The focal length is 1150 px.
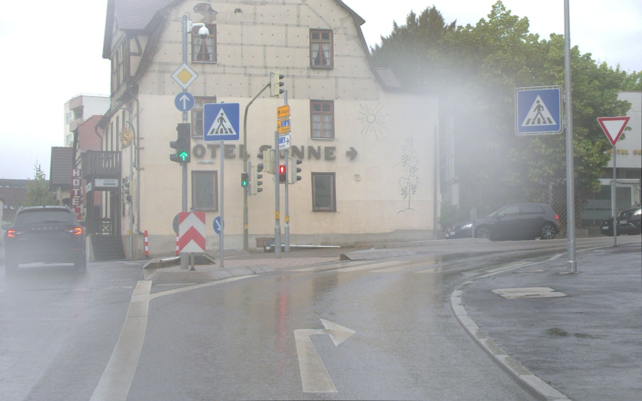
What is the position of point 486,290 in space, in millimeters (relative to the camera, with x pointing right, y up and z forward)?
(2469, -1372, 16845)

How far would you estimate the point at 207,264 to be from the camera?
86.2ft

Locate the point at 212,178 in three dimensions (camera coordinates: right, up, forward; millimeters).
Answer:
(-4332, 735, 46818)

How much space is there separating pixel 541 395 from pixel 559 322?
4604 mm

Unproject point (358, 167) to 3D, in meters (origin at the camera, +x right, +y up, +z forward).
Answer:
(1.68, 1.21, 48.48)

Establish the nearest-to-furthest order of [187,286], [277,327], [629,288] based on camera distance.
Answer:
[629,288]
[187,286]
[277,327]

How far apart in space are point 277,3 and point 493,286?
3179 cm

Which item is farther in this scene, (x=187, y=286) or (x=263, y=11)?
(x=263, y=11)

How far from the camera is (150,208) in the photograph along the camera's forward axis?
1812 inches

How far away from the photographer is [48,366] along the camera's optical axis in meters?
9.79

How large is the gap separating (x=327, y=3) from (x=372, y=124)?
542cm

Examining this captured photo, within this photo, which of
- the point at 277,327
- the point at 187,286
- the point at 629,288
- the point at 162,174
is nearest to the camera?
the point at 629,288

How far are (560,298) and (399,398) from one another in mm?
6998

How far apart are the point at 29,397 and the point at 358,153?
133 feet

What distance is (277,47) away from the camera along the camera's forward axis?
157 ft

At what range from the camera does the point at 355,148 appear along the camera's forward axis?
4852 centimetres

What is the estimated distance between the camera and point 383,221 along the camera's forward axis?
4863cm

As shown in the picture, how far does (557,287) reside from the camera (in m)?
16.8

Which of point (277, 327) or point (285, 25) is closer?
point (277, 327)

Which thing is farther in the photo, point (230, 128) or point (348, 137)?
point (348, 137)

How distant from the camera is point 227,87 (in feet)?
155

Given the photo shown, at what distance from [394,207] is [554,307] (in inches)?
1359

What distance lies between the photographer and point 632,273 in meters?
19.0
